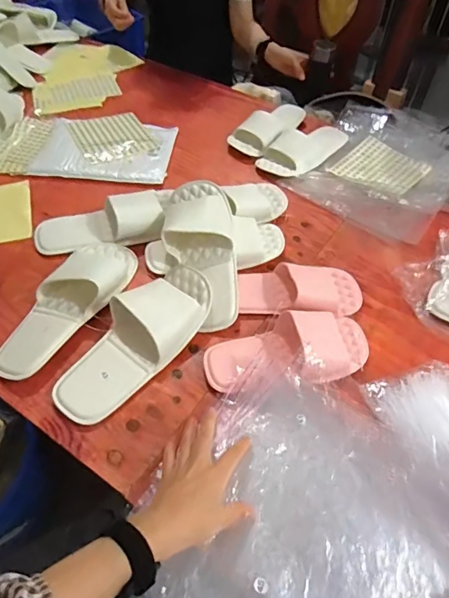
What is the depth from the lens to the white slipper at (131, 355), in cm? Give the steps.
Opposite edges: (199, 271), (59, 411)
Physical size across the line of sight ≈ 27.6 cm
Size in pixels = √((199 - 59)² + (411 - 271)²) = 198 px
Focal length ≈ 440 px
Distance from the camera = focal length × physical size / size in pixels = 440 × 27.6 / 198 = 61.3 cm
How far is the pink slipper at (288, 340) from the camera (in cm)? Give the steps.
Opposite edges: (203, 356), (366, 340)
Physical size across the line of sight ≈ 22.8 cm
Size in pixels = √((366 - 203)² + (356 - 340)²) = 164 px
Distance from the camera = focal length × physical size / size in pixels = 440 × 22.8 / 164 = 61.2 cm
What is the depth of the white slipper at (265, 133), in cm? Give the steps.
Opposite edges: (237, 151), (295, 105)
Physical size across the line of sight ≈ 16.7 cm
Size in pixels = √((295 - 237)² + (151 - 105)²) = 74 px
Distance from the camera = focal length × physical size / size in pixels = 440 × 16.7 / 74 = 99.3 cm
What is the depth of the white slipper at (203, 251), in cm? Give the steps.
Opposite edges: (191, 182), (208, 332)
Physical size across the line of sight ≈ 24.6 cm
Size in pixels = √((208 - 191)² + (332 - 182)²) = 151 px
Distance from the camera = focal length × physical size / size in pixels = 440 × 24.6 / 151 = 71.7 cm
